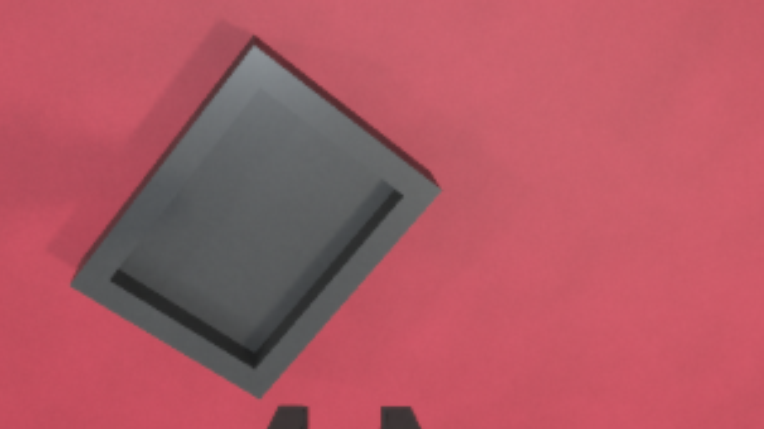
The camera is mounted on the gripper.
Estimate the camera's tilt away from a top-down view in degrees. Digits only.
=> 24
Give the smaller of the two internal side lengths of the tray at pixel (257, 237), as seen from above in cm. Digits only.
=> 4.9
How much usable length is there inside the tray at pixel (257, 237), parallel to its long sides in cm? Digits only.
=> 6.7
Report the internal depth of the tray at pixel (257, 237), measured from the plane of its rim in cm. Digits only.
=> 0.9
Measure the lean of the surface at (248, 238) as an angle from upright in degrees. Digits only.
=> 90
